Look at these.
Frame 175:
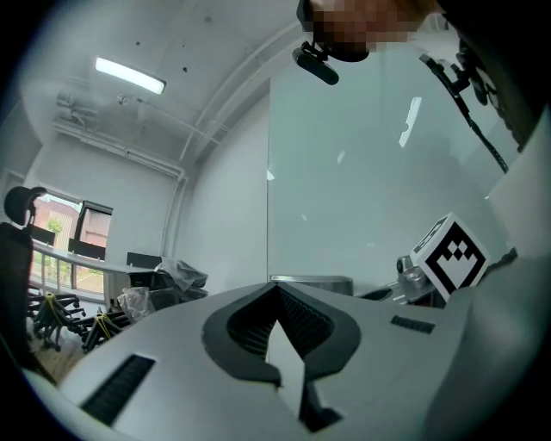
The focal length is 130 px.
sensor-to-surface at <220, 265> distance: 1.2 m.
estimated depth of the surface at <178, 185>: 2.6 m.
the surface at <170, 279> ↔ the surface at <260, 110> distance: 2.3 m.
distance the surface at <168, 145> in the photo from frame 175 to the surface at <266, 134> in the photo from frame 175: 2.8 m.
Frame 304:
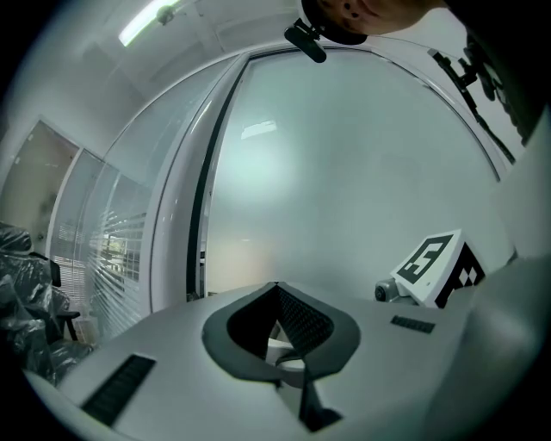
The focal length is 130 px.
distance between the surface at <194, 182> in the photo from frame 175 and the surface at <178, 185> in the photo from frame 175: 0.4 m.
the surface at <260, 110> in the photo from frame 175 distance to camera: 1.5 m.
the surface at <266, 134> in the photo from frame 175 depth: 1.2 m.
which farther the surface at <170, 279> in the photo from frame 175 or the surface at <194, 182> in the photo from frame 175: The surface at <194, 182> in the photo from frame 175.
